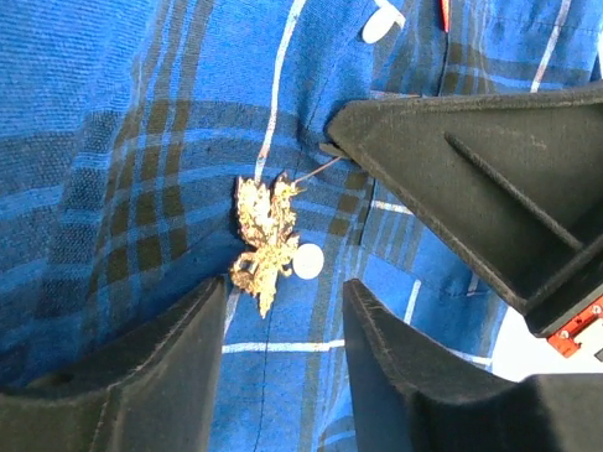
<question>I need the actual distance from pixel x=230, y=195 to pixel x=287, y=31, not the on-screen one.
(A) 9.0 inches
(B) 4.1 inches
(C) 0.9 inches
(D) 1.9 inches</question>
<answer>(D)</answer>
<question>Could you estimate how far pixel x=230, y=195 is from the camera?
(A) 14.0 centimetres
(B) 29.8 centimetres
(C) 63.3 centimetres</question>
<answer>(A)</answer>
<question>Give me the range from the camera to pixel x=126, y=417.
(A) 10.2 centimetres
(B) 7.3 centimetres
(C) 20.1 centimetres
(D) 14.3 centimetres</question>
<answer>(B)</answer>
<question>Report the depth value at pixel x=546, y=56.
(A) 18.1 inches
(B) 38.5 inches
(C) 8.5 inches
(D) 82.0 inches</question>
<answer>(C)</answer>
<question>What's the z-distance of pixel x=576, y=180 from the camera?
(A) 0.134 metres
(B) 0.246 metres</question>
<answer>(A)</answer>
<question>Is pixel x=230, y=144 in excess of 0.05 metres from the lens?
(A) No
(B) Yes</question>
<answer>(B)</answer>
